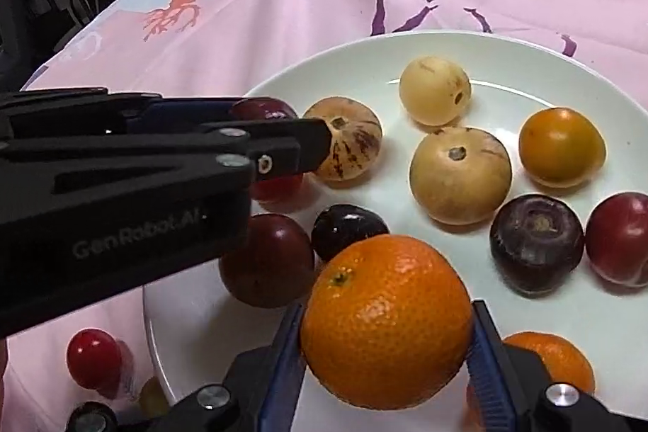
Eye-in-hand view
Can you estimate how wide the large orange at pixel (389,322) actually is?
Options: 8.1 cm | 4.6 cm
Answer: 4.6 cm
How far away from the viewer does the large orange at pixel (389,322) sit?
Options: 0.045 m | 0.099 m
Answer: 0.099 m
